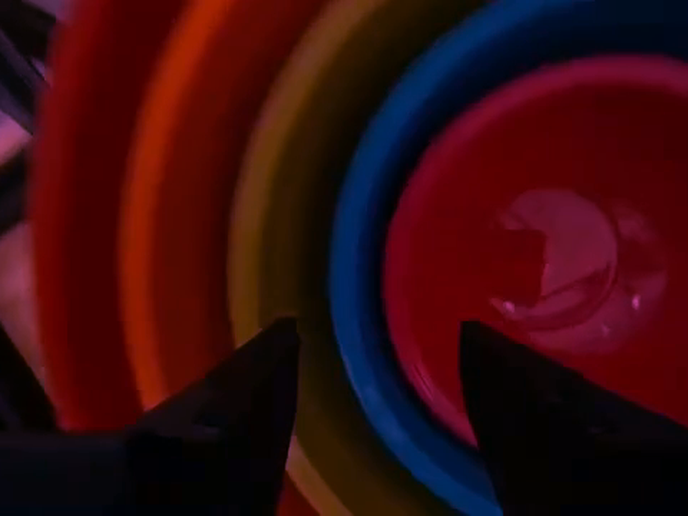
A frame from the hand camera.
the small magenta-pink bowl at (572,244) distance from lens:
0.15 m.
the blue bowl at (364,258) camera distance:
0.13 m.
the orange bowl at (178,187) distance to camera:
0.11 m.
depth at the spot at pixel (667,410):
0.14 m.
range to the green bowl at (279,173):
0.11 m.
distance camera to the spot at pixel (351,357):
0.13 m.
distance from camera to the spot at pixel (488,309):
0.15 m.
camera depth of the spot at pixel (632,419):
0.06 m.
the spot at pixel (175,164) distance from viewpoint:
0.11 m.
